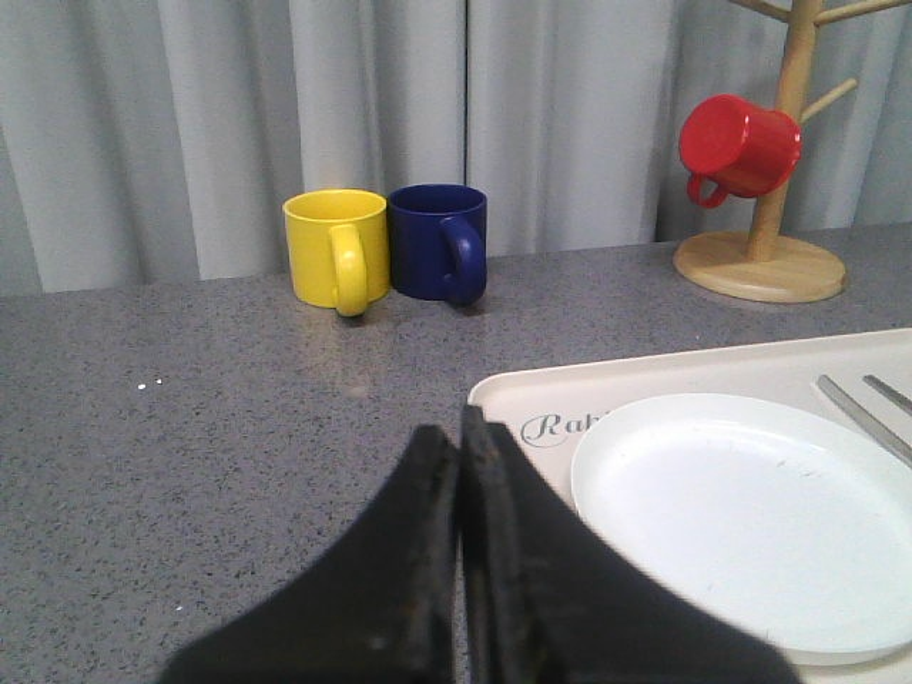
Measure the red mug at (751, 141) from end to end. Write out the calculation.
True size ≈ 9.3 cm
Endpoints: (682, 159), (799, 130)
Apparent size = √((799 − 682)² + (159 − 130)²) = 121 px
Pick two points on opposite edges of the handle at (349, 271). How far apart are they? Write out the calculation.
True size ≈ 7.4 cm
Endpoints: (345, 224), (353, 315)
Apparent size = √((353 − 345)² + (315 − 224)²) = 91 px
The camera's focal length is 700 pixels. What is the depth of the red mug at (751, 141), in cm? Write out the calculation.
Distance from the camera = focal length × true size / apparent size = 700 × 9.3 / 121 = 53.8 cm
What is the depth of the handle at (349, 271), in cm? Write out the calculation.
Distance from the camera = focal length × true size / apparent size = 700 × 7.4 / 91 = 56.9 cm
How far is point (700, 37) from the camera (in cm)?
66.3
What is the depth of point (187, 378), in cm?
50.5
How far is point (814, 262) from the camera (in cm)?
65.1
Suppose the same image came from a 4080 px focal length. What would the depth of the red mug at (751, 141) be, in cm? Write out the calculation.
Distance from the camera = focal length × true size / apparent size = 4080 × 9.3 / 121 = 313.6 cm
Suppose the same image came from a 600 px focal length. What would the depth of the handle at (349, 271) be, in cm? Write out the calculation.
Distance from the camera = focal length × true size / apparent size = 600 × 7.4 / 91 = 48.8 cm
